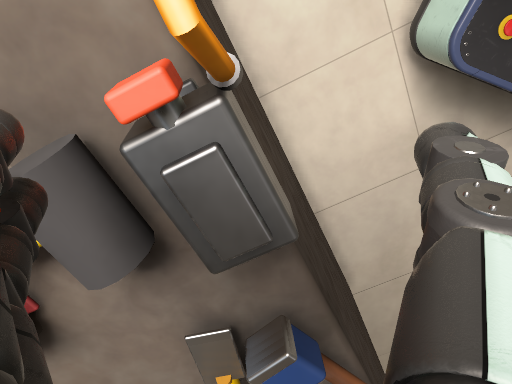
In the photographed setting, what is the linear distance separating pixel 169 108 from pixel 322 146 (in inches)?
37.06

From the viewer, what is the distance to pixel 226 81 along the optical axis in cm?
22.4

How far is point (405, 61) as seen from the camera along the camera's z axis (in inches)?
39.74

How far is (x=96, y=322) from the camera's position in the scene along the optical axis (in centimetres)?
42.5

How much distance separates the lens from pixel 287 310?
43.9cm

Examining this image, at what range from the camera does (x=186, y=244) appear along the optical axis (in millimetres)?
377

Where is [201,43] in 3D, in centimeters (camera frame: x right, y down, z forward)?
(-2.6, -7.0, 16.8)

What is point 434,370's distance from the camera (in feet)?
0.185

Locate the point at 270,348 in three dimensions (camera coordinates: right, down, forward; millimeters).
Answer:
(16, 172, 396)

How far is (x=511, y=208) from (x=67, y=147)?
271mm

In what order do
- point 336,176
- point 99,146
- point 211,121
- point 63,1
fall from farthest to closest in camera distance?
1. point 336,176
2. point 99,146
3. point 63,1
4. point 211,121

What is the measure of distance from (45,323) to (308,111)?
2.796 feet

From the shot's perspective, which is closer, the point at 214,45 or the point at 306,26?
the point at 214,45

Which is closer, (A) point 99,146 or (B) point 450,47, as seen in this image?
(A) point 99,146

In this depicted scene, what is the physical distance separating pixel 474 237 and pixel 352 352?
0.480 m

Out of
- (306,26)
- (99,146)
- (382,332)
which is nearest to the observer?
(99,146)

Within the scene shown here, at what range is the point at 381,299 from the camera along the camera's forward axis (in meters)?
1.492

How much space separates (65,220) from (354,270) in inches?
50.37

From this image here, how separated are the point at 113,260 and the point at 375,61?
94.1 cm

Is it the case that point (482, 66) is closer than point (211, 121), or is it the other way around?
point (211, 121)

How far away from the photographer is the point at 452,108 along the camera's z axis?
109.1 centimetres

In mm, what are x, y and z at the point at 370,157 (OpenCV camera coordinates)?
(368, -111, 1154)

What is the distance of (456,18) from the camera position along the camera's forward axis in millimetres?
744
